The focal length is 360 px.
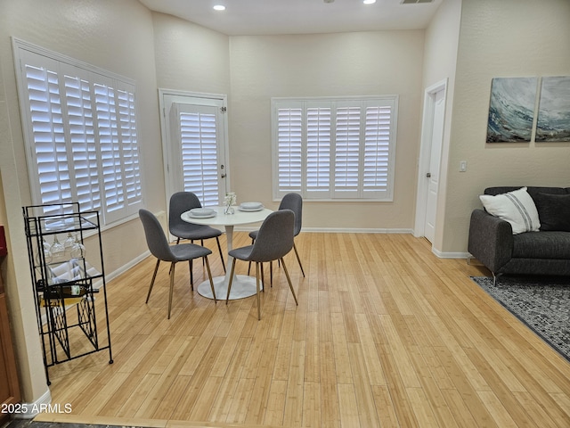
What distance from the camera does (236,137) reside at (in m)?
5.65

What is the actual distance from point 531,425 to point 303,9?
14.8ft

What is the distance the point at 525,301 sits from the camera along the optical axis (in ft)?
10.4

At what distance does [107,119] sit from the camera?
143 inches

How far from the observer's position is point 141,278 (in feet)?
12.5

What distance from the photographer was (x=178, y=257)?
2939 millimetres

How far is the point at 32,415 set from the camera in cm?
187

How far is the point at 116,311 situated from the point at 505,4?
4.87 m

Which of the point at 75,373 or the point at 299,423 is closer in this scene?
the point at 299,423

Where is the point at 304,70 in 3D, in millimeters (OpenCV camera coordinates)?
(286, -2138, 5375)

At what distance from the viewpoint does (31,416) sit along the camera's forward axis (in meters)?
1.87

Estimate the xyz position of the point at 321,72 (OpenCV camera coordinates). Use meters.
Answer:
(0.54, -2.10, 5.35)

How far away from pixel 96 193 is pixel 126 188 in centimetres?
58

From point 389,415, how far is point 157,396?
4.15 ft

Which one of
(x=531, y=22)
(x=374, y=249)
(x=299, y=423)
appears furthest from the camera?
(x=374, y=249)

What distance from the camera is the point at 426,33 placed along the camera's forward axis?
5059 millimetres

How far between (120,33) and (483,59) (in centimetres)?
394

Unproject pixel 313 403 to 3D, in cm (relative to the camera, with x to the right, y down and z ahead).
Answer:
(16, 103, 195)

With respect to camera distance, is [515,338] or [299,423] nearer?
[299,423]

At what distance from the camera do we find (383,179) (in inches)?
219

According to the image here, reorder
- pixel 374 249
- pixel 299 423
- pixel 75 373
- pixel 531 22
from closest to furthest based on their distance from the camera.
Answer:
pixel 299 423
pixel 75 373
pixel 531 22
pixel 374 249

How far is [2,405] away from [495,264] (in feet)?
12.6
